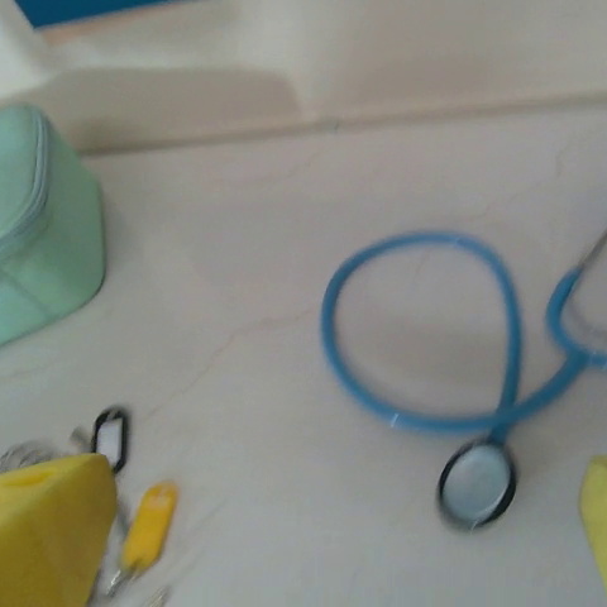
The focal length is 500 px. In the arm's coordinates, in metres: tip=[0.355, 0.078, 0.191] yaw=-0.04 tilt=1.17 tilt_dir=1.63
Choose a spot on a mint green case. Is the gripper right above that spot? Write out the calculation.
Mint green case: at (22, 252)
Where the gripper would land: below the image
Offset right in the image ≈ -0.271 m
Offset up in the image ≈ 0.226 m
Image right, in the arm's axes = (cos(yaw), sin(yaw)) = (cos(-0.04), sin(-0.04)) = (0.999, -0.040)
Image up, in the arm's axes = (-sin(yaw), cos(yaw)) = (0.040, 0.999)
Move = offset right · image right + offset up · image up = -0.271 · (0.999, -0.040) + 0.226 · (0.040, 0.999) = (-0.262, 0.237) m
Target = tip + move = (0.355, 0.078) + (-0.262, 0.237) = (0.093, 0.315) m
Distance to move = √((-0.262)² + 0.237²) = 0.353 m
Lined up (within 0.02 m)? 0.353 ≥ 0.02, so no
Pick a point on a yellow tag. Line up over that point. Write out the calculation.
Yellow tag: at (143, 546)
Where the gripper would land: below the image
Offset right in the image ≈ -0.157 m
Offset up in the image ≈ 0.036 m
Image right, in the arm's axes = (cos(yaw), sin(yaw)) = (cos(-0.04), sin(-0.04)) = (0.999, -0.040)
Image up, in the arm's axes = (-sin(yaw), cos(yaw)) = (0.040, 0.999)
Move = offset right · image right + offset up · image up = -0.157 · (0.999, -0.040) + 0.036 · (0.040, 0.999) = (-0.155, 0.042) m
Target = tip + move = (0.355, 0.078) + (-0.155, 0.042) = (0.200, 0.120) m
Distance to move = √((-0.155)² + 0.042²) = 0.161 m
Lined up before moving (within 0.02 m)? 0.161 ≥ 0.02, so no
